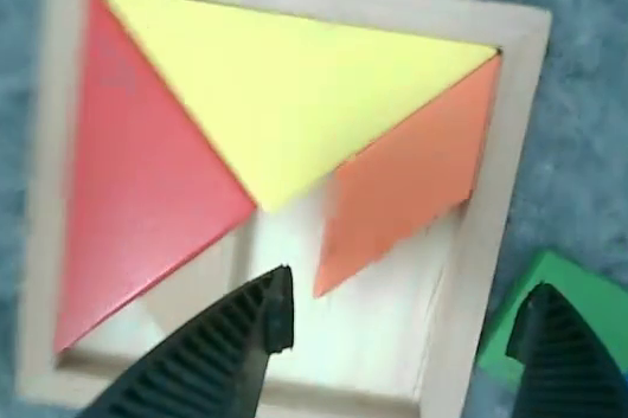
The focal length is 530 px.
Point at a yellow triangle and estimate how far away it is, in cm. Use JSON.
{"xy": [293, 91], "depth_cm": 13.2}
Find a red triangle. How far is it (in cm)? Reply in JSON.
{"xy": [139, 174], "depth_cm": 13.6}
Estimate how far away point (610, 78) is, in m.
0.139
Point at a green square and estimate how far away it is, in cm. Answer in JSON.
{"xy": [609, 314], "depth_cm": 14.0}
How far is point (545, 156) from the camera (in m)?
0.142
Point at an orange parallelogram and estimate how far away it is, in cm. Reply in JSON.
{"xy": [408, 186], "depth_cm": 13.5}
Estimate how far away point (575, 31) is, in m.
0.137
